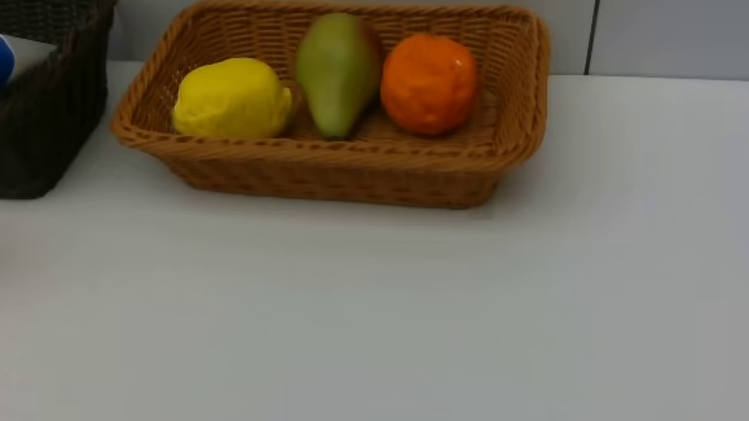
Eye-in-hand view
- how long is the thing, the orange-tan basket located at (329, 171)
(Unit: centimeters)
= 30.0
